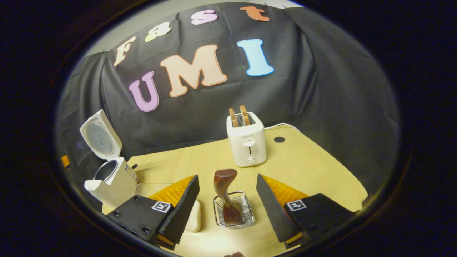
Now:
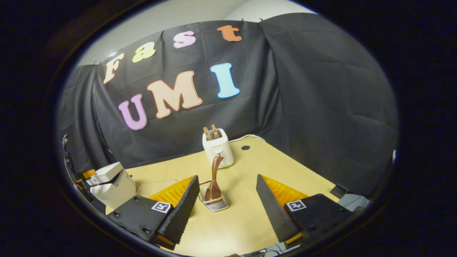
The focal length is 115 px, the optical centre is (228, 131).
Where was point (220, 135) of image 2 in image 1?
[251, 121]
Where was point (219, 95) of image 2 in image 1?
[248, 72]
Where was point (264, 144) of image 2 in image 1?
[301, 137]
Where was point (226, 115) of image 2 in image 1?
[257, 97]
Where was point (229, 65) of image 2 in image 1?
[260, 41]
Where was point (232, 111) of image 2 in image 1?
[264, 92]
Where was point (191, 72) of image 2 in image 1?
[214, 46]
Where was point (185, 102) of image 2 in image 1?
[206, 78]
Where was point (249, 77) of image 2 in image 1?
[284, 57]
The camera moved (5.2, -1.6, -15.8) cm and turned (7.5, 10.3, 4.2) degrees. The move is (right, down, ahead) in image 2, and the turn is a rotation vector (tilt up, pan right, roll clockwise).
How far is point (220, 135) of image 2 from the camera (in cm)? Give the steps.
In image 1: (251, 121)
Lens distortion: small
Corrected for the turn = (251, 121) rotated by (-7.5, -10.3, -4.2) degrees = (230, 135)
Shift in x = 230 − 220 = 10 px
Pixels from centre = 230 − 228 = 2 px
Depth = (focal length × move right − pixels from centre × move ahead) ÷ shift = (115 × 5.2 − 2 × (-15.8)) ÷ 10 = (598 − (-31.6)) ÷ 10 = 629.6 ÷ 10 = 63.0 cm
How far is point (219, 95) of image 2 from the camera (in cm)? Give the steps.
In image 1: (248, 72)
Lens distortion: too large to triangulate
Depth by eye ≈ 80.2 cm
